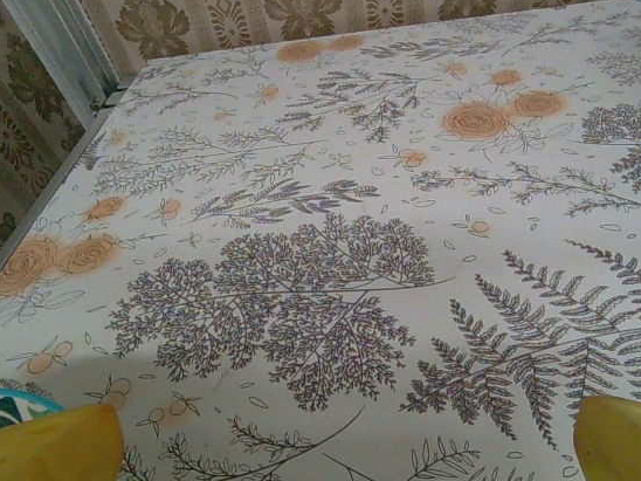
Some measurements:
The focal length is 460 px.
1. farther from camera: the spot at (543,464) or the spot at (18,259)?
the spot at (18,259)
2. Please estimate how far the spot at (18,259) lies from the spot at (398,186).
22.3 cm
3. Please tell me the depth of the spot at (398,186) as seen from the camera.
25.3 cm
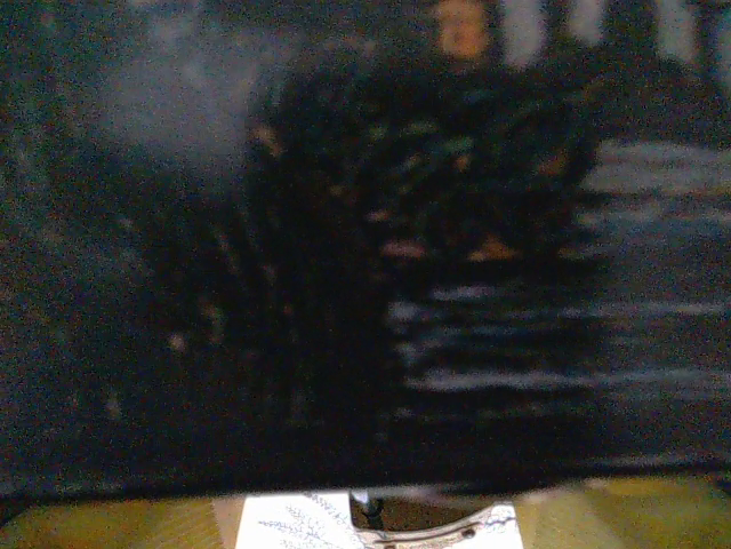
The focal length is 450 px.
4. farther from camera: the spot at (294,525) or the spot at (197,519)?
the spot at (294,525)
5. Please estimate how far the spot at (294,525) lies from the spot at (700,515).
9.0 cm
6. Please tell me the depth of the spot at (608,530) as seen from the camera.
5.5 cm
